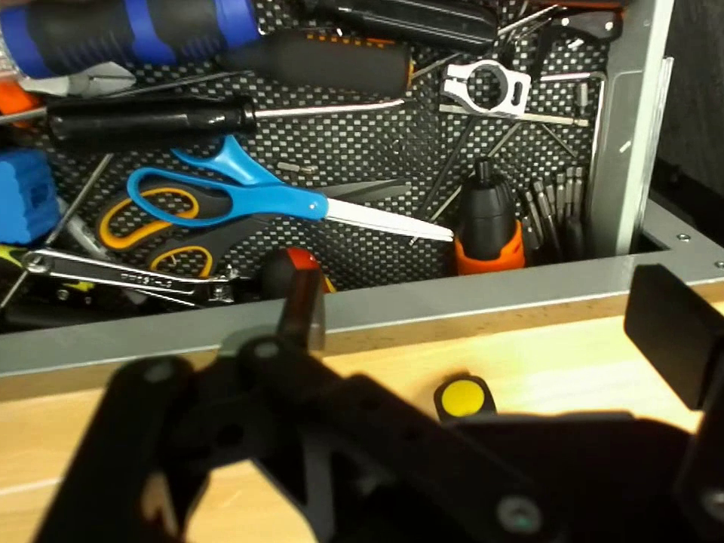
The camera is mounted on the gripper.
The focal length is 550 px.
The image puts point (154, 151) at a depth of 14.8 in.
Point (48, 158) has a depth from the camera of 14.6 in.
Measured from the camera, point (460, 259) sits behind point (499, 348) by 4.2 in.
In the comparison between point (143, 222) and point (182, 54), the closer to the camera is point (182, 54).
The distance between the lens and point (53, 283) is 15.8 in.
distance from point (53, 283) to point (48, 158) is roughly 3.5 in
